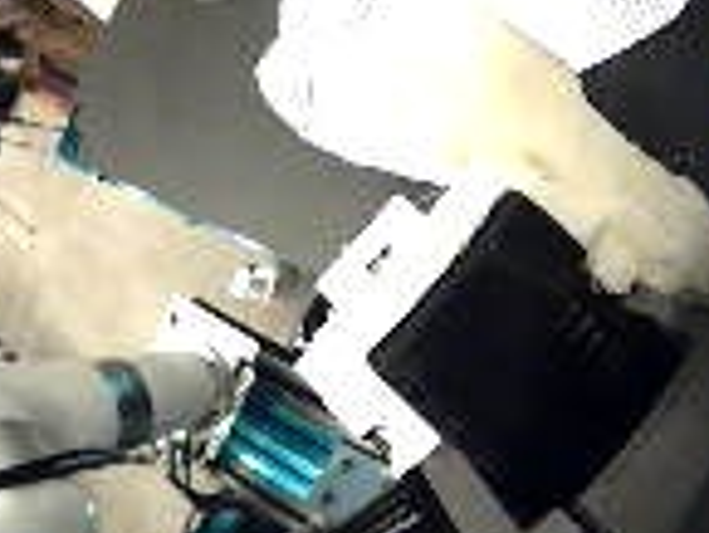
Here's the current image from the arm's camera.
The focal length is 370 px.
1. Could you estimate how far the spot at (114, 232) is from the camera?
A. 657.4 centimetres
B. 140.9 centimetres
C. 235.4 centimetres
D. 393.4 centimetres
B
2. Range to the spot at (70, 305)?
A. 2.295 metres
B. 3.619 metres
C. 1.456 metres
C
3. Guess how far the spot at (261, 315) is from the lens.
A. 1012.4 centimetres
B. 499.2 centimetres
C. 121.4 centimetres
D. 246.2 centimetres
C
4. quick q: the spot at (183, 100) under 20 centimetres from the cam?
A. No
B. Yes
A
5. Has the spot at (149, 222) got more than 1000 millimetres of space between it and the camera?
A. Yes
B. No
A
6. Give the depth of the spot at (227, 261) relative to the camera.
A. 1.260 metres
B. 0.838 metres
A
